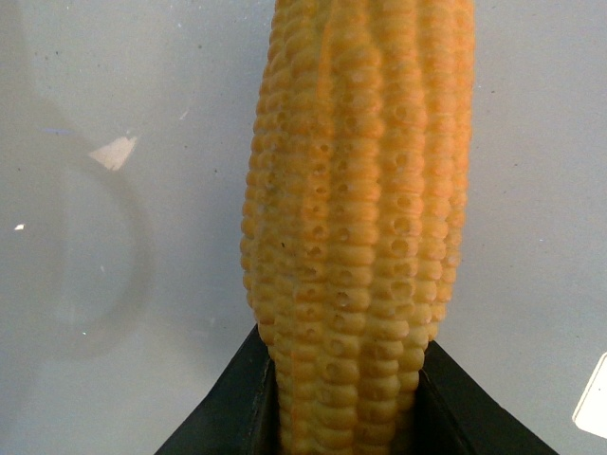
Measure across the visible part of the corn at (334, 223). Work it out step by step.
Physical size: about 4.2 cm
Endpoints: (244, 217), (460, 232)
Apparent size = sqrt((460 - 244)^2 + (232 - 217)^2) = 217 px
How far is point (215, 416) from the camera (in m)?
0.060
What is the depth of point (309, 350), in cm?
6.6
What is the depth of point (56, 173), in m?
0.125
